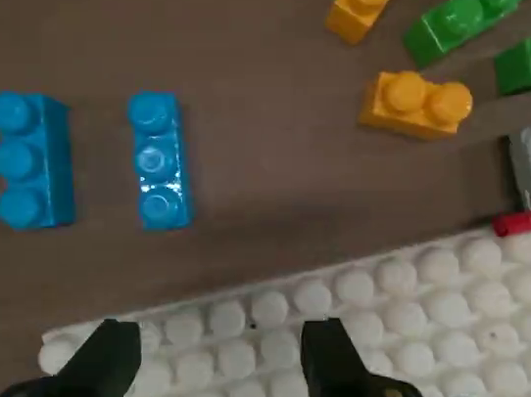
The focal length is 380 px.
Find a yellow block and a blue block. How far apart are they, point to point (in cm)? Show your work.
Yellow block: at (405, 104), depth ≈ 24.9 cm
Blue block: at (32, 153), depth ≈ 25.3 cm
Difference in the image plane ≈ 25.1 cm
Depth difference = 25.3 − 24.9 = 0.4 cm
Total distance = √(difference in the image plane² + depth difference²) = √(25.1² + 0.4²) = 25.1 cm
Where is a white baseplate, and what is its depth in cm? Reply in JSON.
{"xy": [444, 316], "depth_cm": 27.2}
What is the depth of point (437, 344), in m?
0.276
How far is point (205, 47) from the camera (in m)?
0.299
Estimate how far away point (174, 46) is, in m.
0.299
